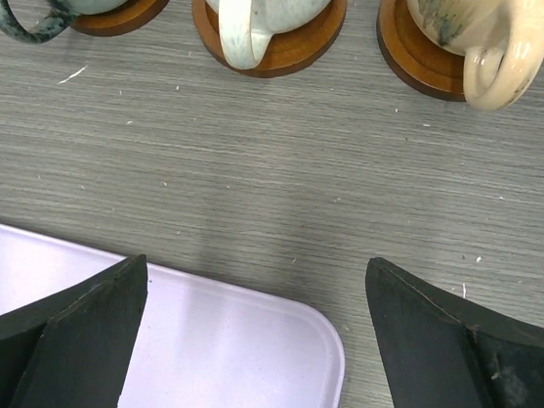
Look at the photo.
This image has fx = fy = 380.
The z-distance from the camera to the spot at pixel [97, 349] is 0.10 m.
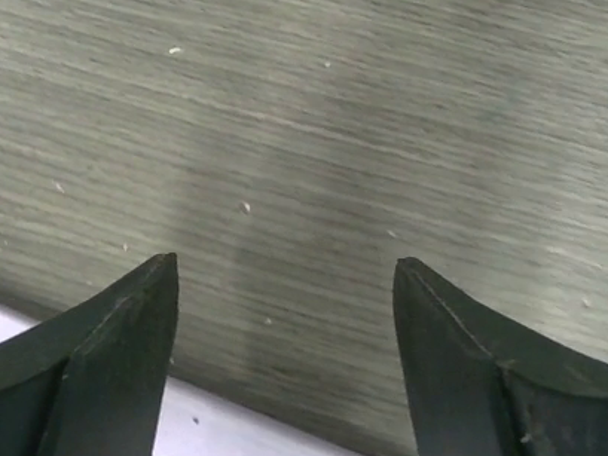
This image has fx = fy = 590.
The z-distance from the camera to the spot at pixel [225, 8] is 0.18 m.
